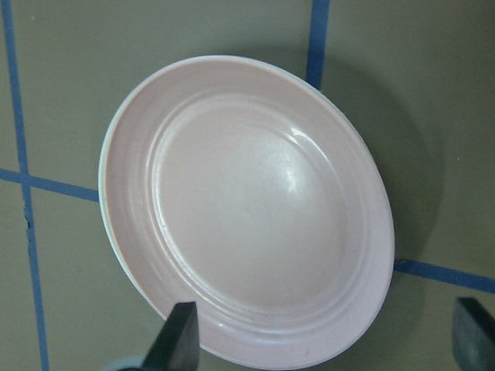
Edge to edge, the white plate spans 20.0 centimeters.
